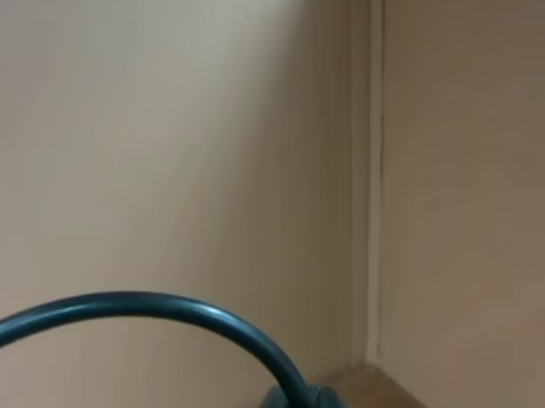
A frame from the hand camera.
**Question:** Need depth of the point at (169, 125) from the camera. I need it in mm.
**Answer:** 687 millimetres.

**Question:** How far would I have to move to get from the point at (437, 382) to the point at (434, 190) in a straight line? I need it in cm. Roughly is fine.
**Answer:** 31 centimetres.

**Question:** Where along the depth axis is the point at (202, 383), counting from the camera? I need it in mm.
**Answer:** 818 millimetres.

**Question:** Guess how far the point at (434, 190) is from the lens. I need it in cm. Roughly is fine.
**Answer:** 74 centimetres.

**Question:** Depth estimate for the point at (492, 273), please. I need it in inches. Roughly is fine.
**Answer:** 27 inches.

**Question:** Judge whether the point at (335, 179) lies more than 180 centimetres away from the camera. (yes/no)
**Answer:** No.

